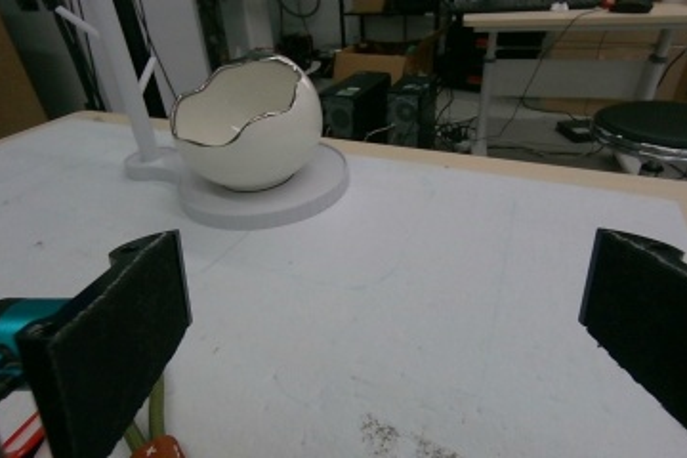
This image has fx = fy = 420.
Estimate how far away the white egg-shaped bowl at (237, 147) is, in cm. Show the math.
True size ≈ 12.2 cm
Opposite edges: (191, 167), (309, 83)
Size in pixels = √((309 − 191)² + (167 − 83)²) = 145 px
Depth = focal length × true size / size in pixels = 420 × 12.2 / 145 = 35.3 cm
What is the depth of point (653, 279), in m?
0.07
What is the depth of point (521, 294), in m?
0.27
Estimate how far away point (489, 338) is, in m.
0.24
